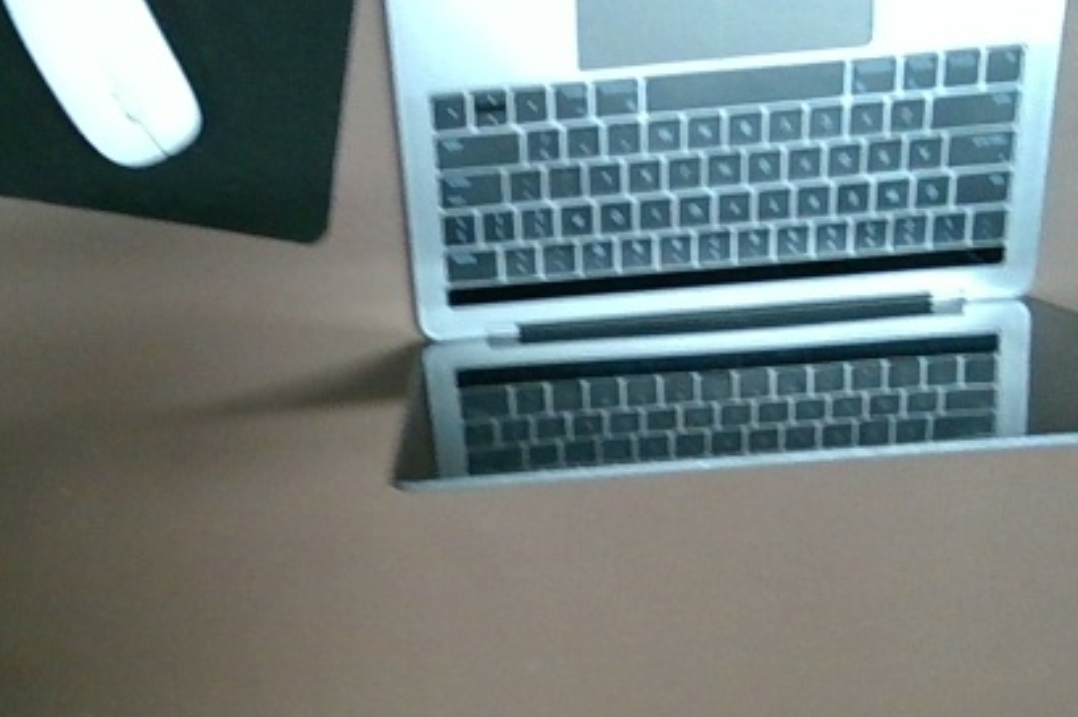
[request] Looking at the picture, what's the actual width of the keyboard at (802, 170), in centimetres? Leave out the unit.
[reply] 9.7
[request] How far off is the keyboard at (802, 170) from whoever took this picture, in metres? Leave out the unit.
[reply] 0.480
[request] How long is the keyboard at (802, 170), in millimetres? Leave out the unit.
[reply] 269
